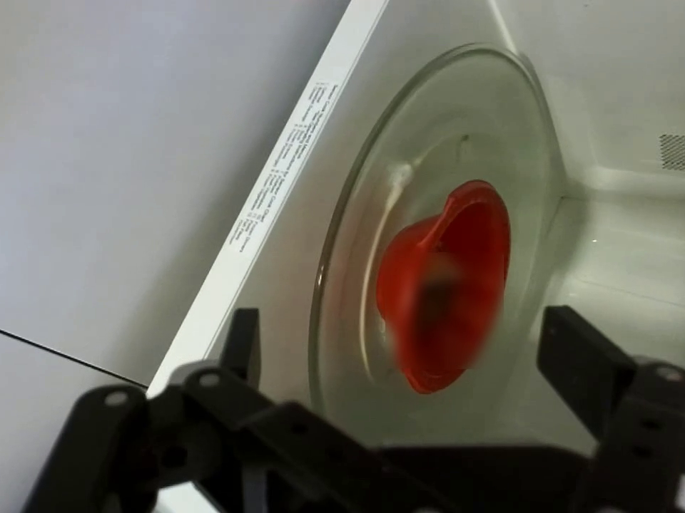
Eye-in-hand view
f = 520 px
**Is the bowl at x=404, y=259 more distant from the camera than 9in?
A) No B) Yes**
B) Yes

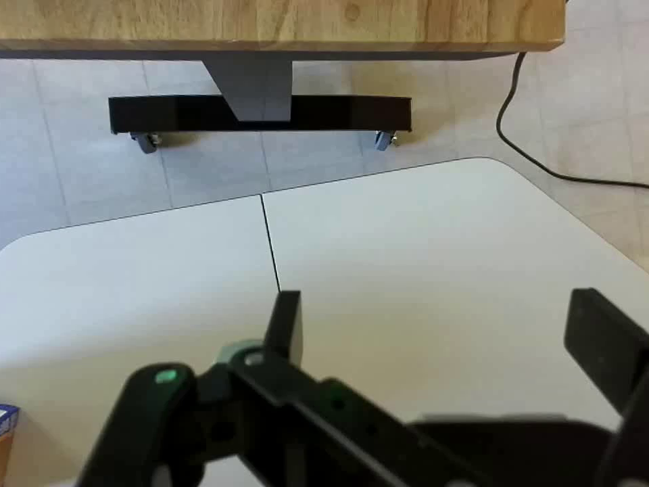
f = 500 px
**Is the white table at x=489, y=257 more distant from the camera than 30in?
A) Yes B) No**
B) No

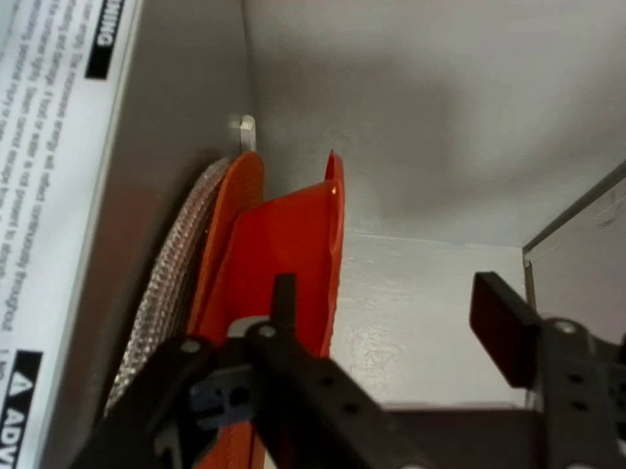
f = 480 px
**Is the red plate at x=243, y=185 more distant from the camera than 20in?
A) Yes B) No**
B) No

